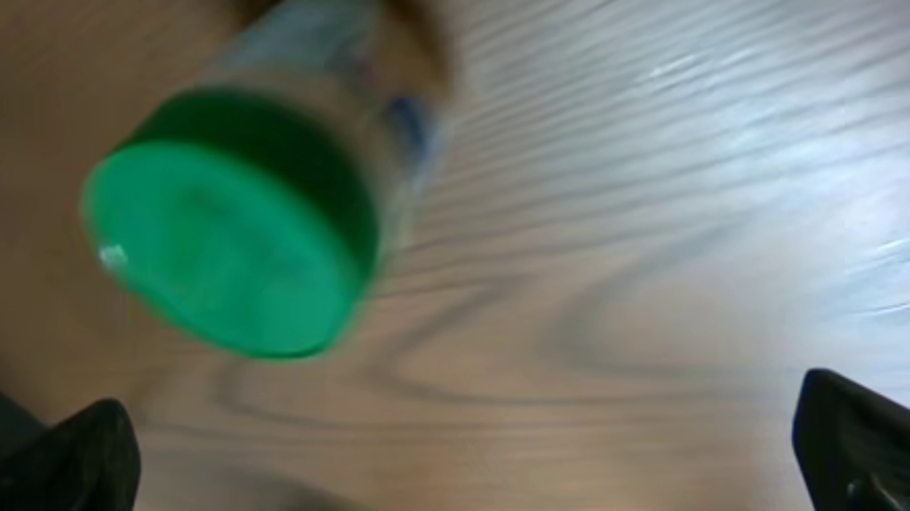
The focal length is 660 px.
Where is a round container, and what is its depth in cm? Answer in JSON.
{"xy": [247, 200], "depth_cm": 13.1}
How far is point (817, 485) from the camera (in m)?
0.088
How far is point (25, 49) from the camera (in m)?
0.241
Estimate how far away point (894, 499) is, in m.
0.075
